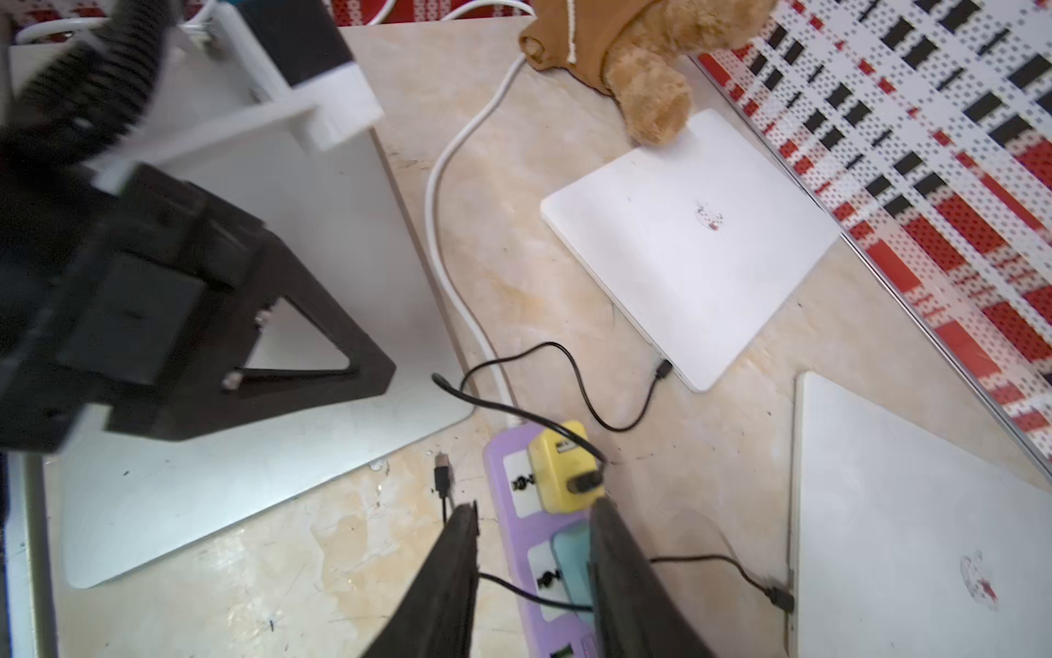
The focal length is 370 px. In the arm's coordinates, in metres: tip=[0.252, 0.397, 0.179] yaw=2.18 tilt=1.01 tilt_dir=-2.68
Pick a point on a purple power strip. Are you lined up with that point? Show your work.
Purple power strip: pixel (531, 531)
Where the gripper would land if lowered straight down: (470, 544)
Gap right in the picture ≈ 0.033 m
Gap up in the picture ≈ 0.007 m
Picture right, in the arm's axes = (cos(yaw), sin(yaw)) = (cos(2.18), sin(2.18)) = (-0.572, 0.820)
Picture up, in the arm's axes = (-sin(yaw), cos(yaw)) = (-0.820, -0.572)
Move = gap right × picture right + gap up × picture up = 0.033 × (-0.572, 0.820) + 0.007 × (-0.820, -0.572) = (-0.025, 0.023) m
Goal = tip + move = (0.252, 0.397) + (-0.025, 0.023) = (0.227, 0.420) m
Length of the move = √((-0.025)² + 0.023²) = 0.034 m
Lined up (within 0.02 m)? 0.034 ≥ 0.02, so no
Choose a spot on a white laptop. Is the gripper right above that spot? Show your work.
White laptop: pixel (692, 227)
Where the gripper would land if lowered straight down: (470, 544)
Gap right in the picture ≈ 0.198 m
Gap up in the picture ≈ 0.266 m
Picture right, in the arm's axes = (cos(yaw), sin(yaw)) = (cos(2.18), sin(2.18)) = (-0.572, 0.820)
Picture up, in the arm's axes = (-sin(yaw), cos(yaw)) = (-0.820, -0.572)
Move = gap right × picture right + gap up × picture up = 0.198 × (-0.572, 0.820) + 0.266 × (-0.820, -0.572) = (-0.331, 0.010) m
Goal = tip + move = (0.252, 0.397) + (-0.331, 0.010) = (-0.079, 0.407) m
Length of the move = √((-0.331)² + 0.010²) = 0.331 m
Lined up (within 0.02 m)? 0.331 ≥ 0.02, so no
